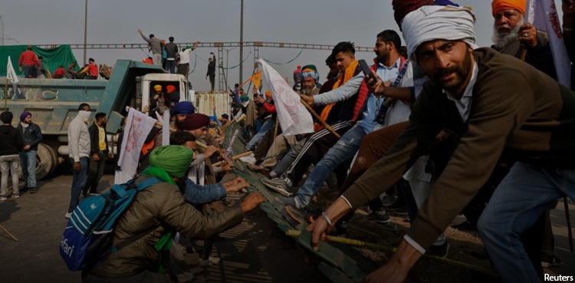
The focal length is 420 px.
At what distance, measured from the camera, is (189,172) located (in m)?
4.87

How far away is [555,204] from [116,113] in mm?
10239

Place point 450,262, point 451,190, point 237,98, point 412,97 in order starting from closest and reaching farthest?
1. point 451,190
2. point 450,262
3. point 412,97
4. point 237,98

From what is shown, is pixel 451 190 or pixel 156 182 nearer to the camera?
pixel 451 190

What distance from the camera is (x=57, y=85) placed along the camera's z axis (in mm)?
11641

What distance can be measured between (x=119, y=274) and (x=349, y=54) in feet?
11.3

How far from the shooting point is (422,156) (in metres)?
3.42

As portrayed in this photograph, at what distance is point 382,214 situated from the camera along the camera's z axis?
5.01 meters

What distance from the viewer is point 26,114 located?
999 cm

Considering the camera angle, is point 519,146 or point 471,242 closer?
point 519,146

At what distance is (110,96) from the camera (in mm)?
11039

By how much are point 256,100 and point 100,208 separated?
670cm

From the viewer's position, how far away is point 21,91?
38.0 ft

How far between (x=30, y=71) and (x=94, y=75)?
249 centimetres

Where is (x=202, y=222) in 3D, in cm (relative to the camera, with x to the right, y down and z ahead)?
(-60, 57, 296)

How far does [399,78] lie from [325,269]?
2.02m

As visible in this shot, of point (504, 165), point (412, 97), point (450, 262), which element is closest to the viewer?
point (450, 262)

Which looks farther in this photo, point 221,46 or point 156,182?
point 221,46

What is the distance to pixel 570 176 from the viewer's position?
6.58 feet

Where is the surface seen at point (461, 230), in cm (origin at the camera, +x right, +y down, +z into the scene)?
(207, 106, 504)

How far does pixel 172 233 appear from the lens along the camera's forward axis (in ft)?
10.1

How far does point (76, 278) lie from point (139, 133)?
1.77 metres

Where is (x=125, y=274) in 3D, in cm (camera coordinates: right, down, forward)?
(-107, 88, 281)
